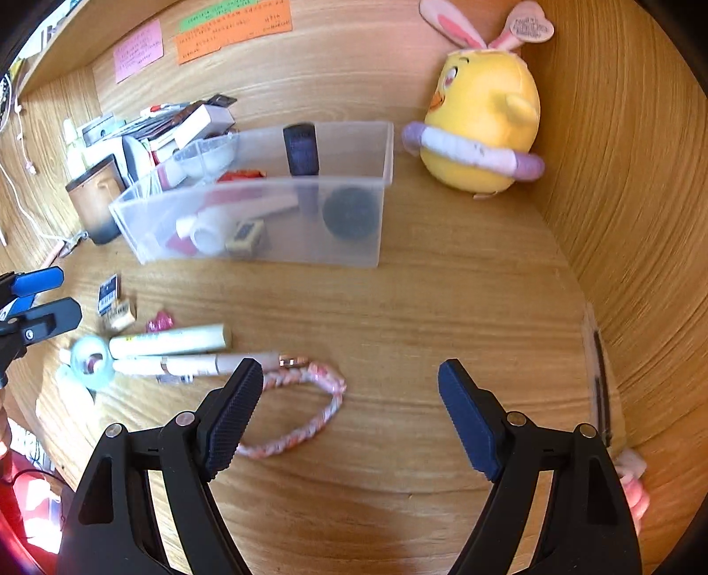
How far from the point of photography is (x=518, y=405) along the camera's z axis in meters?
0.125

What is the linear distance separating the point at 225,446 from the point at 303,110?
1.395 feet

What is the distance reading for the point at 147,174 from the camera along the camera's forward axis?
0.710ft

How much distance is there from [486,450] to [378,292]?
13.8cm

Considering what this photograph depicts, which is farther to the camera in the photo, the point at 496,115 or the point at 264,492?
the point at 496,115

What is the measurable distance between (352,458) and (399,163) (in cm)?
35.4

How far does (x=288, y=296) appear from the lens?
0.192m

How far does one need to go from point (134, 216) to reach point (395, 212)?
25.5 cm

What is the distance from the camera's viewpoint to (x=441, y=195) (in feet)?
0.919

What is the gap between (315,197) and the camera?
162mm

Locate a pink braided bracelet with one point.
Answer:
(305, 415)

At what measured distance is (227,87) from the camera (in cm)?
31.4

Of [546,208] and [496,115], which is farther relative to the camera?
[546,208]

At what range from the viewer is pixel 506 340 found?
6.09 inches

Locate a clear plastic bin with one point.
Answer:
(265, 248)

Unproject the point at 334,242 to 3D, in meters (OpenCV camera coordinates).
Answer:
(-0.010, -0.036, 0.191)

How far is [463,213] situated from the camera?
25.4 centimetres

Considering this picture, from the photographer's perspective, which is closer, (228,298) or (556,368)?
(556,368)

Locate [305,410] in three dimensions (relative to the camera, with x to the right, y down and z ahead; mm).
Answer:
(-23, 63, 136)
